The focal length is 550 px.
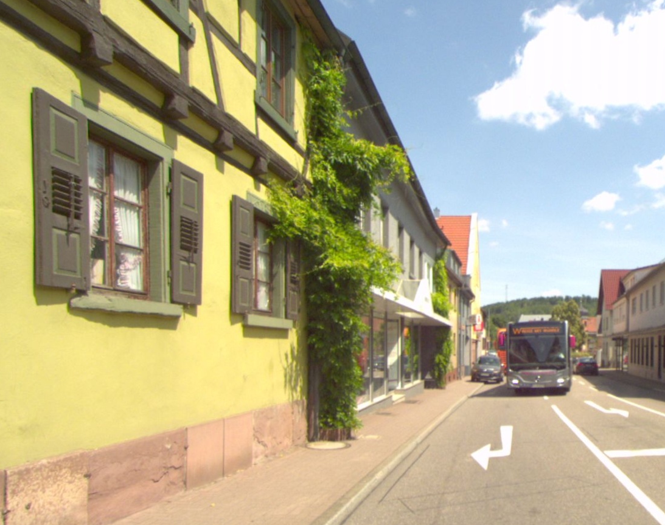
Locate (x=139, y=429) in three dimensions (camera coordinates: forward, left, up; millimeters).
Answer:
(5659, 1683, -1577)

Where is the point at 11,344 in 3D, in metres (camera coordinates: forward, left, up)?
(4.57, 2.07, -0.62)

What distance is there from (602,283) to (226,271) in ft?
211

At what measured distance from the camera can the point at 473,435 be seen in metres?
11.0

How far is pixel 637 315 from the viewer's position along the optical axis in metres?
38.2

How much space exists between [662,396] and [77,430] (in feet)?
73.1

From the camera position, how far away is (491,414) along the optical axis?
49.8 feet

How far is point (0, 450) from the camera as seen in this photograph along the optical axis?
436cm

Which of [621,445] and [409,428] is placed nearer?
[621,445]

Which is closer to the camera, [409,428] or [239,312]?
[239,312]

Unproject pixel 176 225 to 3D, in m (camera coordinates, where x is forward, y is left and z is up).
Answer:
(6.26, 1.38, 0.31)

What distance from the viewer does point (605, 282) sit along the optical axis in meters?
58.9

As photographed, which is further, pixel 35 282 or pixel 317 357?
pixel 317 357

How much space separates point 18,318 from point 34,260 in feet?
1.35

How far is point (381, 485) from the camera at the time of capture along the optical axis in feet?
22.6

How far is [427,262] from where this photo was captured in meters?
24.2

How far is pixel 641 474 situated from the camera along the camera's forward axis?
6231 millimetres

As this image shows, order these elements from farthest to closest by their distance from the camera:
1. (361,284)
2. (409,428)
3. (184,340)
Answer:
1. (409,428)
2. (361,284)
3. (184,340)

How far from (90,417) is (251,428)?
9.06 feet

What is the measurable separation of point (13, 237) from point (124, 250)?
1.36 m

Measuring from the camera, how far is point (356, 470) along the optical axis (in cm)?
756

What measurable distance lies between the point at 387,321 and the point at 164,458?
13.2 metres

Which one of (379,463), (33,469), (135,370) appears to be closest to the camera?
(33,469)
